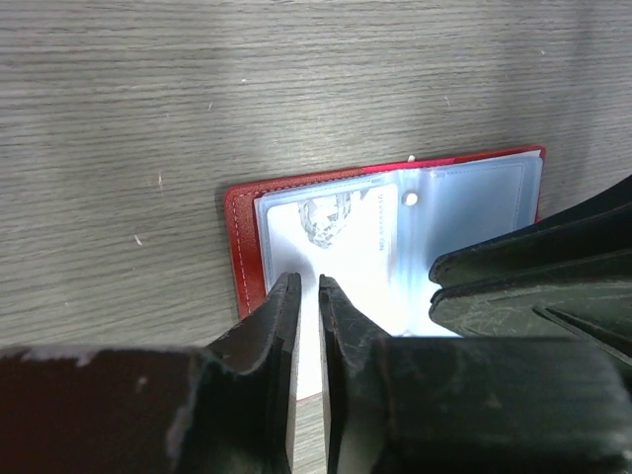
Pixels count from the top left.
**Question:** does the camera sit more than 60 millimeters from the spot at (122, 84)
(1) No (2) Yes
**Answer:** (2)

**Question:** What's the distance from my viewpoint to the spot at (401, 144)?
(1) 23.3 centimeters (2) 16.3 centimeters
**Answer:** (2)

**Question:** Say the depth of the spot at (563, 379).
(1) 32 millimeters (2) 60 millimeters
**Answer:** (1)

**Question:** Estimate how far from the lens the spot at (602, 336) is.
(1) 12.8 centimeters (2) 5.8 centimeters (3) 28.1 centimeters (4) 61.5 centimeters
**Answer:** (1)

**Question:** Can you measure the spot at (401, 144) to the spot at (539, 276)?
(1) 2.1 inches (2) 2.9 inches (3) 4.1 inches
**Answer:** (2)

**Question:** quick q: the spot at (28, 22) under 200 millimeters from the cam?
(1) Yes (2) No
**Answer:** (1)

